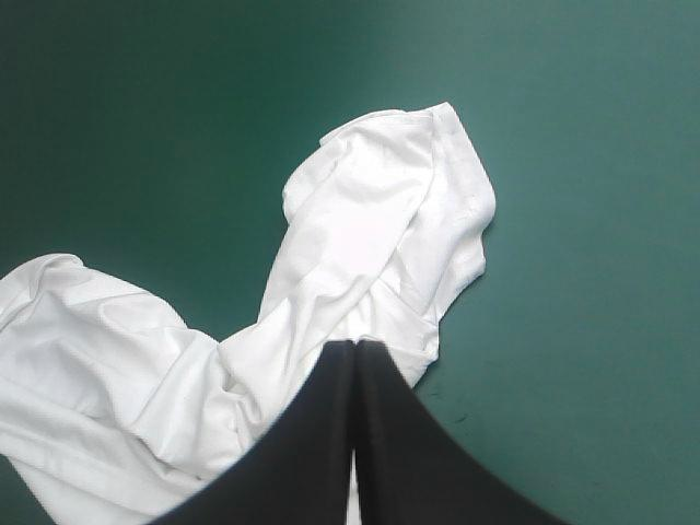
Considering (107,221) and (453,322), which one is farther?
(107,221)

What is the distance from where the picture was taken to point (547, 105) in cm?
44.8

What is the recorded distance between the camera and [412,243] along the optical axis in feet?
1.351

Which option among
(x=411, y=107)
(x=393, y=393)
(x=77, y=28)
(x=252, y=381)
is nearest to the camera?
(x=393, y=393)

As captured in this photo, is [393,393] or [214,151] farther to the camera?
[214,151]

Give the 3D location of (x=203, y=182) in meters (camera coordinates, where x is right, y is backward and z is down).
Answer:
(-0.130, -0.486, -0.050)

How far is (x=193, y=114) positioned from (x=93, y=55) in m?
0.154

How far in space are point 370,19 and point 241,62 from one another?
13.2 centimetres

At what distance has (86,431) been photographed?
402 millimetres

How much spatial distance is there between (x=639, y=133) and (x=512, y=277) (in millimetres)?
153

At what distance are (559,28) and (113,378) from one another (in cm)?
46.8

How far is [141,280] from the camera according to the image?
46.0cm

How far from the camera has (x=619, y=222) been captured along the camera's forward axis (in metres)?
0.399

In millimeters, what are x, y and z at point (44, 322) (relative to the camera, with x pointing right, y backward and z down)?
(-246, -441, 69)

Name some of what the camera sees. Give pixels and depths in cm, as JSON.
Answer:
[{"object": "T-shirt", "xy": [372, 219], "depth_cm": 42.8}]

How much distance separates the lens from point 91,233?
1.605 feet

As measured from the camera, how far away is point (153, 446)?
36.7 centimetres

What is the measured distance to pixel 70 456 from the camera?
402 millimetres
